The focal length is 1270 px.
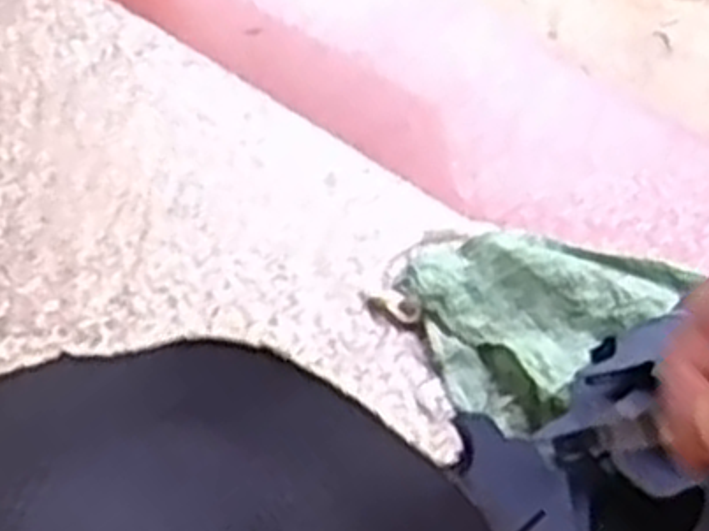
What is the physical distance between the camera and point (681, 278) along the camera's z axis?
1.064 m

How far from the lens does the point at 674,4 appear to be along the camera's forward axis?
135.3 centimetres

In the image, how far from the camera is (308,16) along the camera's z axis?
4.421ft

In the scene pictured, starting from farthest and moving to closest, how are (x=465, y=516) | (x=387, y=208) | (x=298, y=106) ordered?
(x=298, y=106) > (x=387, y=208) > (x=465, y=516)

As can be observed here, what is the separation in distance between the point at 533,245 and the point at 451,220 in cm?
9.5

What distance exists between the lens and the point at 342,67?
128.5 cm

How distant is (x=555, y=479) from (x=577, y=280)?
0.206m

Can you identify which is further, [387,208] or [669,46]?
[669,46]

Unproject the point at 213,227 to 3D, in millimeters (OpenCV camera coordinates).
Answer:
(-124, -35, 1167)

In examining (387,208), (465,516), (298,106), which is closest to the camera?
(465,516)

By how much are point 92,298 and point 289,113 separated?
27.0 cm

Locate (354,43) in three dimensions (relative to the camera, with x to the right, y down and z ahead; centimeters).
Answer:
(0.1, -22.8, 129.7)

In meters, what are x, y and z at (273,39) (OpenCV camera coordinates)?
(-0.083, -0.237, 1.336)

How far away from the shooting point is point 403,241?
1.128m

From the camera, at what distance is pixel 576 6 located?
1320 mm

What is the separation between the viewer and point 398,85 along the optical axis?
1.250m

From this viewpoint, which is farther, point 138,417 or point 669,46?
point 669,46

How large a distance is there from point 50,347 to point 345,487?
771 millimetres

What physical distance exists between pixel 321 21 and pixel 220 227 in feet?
0.963

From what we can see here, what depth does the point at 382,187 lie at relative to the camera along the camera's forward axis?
3.843 ft

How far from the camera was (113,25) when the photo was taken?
1.375 m

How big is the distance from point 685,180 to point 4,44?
2.383ft

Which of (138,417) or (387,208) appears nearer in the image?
(138,417)
